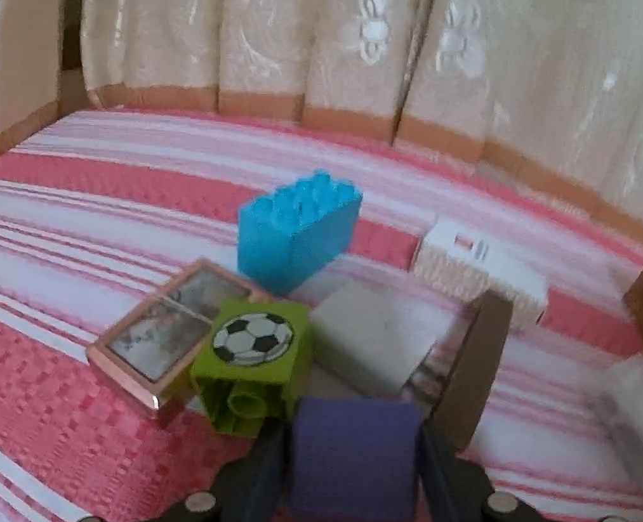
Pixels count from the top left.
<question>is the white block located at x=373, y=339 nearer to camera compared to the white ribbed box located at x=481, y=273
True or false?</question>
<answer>True.</answer>
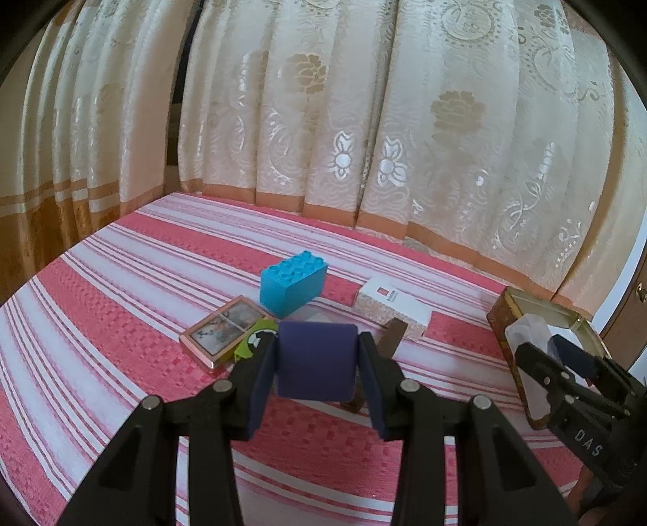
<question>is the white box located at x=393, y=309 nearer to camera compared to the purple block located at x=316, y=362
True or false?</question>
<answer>False.</answer>
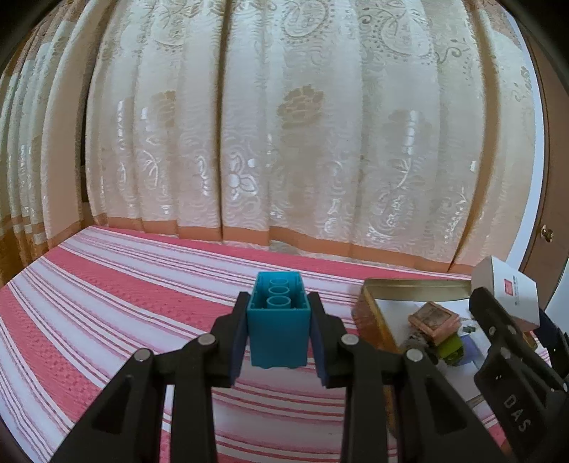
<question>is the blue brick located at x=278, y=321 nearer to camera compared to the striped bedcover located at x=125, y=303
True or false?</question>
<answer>True.</answer>
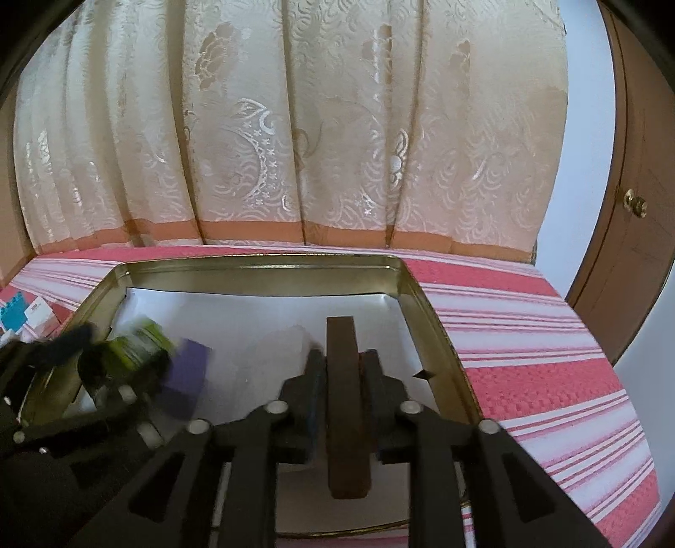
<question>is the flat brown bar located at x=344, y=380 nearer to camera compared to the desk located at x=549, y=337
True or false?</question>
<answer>True.</answer>
